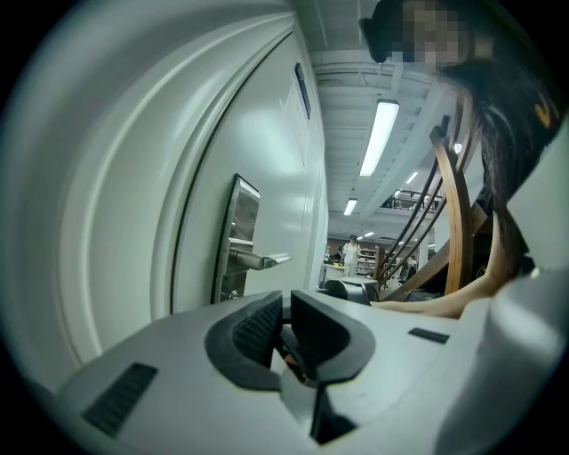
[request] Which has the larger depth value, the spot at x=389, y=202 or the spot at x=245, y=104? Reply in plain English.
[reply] When the spot at x=389, y=202 and the spot at x=245, y=104 are compared by camera distance, the farther is the spot at x=389, y=202.
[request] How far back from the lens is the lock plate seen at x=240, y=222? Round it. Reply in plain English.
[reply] Along the camera's viewing axis, the lock plate seen at x=240, y=222 is 21 centimetres out.
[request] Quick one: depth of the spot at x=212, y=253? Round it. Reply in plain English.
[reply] The spot at x=212, y=253 sits 17 centimetres from the camera.
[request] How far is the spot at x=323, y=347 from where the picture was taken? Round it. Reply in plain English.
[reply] The spot at x=323, y=347 has a depth from the camera of 7 centimetres.
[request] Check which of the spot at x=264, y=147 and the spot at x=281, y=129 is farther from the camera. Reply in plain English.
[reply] Of the spot at x=264, y=147 and the spot at x=281, y=129, the camera is farther from the spot at x=281, y=129.
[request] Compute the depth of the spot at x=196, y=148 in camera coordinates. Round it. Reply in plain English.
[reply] From where the picture was taken, the spot at x=196, y=148 is about 13 centimetres away.
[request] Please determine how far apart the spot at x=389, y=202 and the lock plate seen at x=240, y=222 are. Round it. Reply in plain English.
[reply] The distance separating the spot at x=389, y=202 and the lock plate seen at x=240, y=222 is roughly 526 centimetres.
